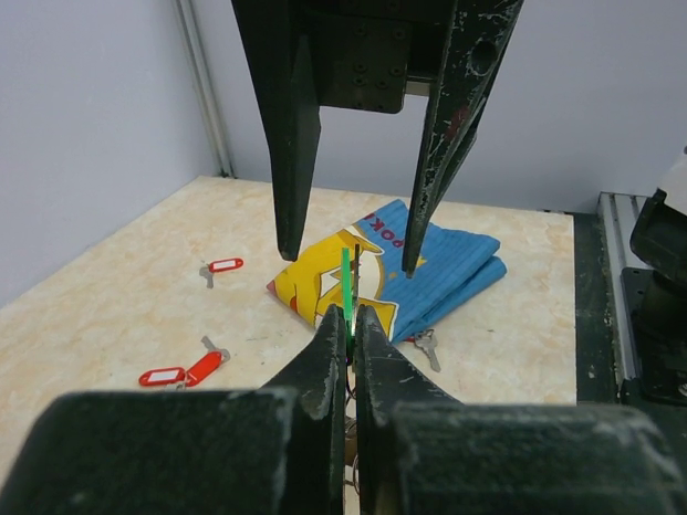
Query: For this image, determine the depth of the surface at (x=339, y=60).
(1) 7.6 centimeters
(2) 54.2 centimeters
(3) 28.2 centimeters
(4) 14.7 centimeters
Result: (4) 14.7 centimeters
Query: Say how far the surface at (x=28, y=275) is from the surface at (x=183, y=38).
(1) 49.1 centimeters
(2) 23.3 centimeters
(3) 103.6 centimeters
Result: (1) 49.1 centimeters
Query: Quick one: depth of the surface at (x=85, y=160)?
(1) 154.3 centimeters
(2) 66.8 centimeters
(3) 101.5 centimeters
(4) 234.7 centimeters
Result: (2) 66.8 centimeters
Query: Which is farther from the spot the photo was taken from, the surface at (x=183, y=38) or the surface at (x=115, y=325)?
(1) the surface at (x=183, y=38)
(2) the surface at (x=115, y=325)
Result: (1) the surface at (x=183, y=38)
Query: From the camera, how far is the surface at (x=28, y=275)?
(1) 91.7 centimeters
(2) 41.2 centimeters
(3) 61.5 centimeters
Result: (3) 61.5 centimeters
Query: I want to know how far the surface at (x=52, y=265) is from the camera.
(1) 20.5 centimeters
(2) 114.4 centimeters
(3) 64.5 centimeters
(4) 36.3 centimeters
Result: (3) 64.5 centimeters
Query: Find the distance between the surface at (x=146, y=285) and the camera.
(1) 29.0 centimeters
(2) 59.7 centimeters
Result: (2) 59.7 centimeters
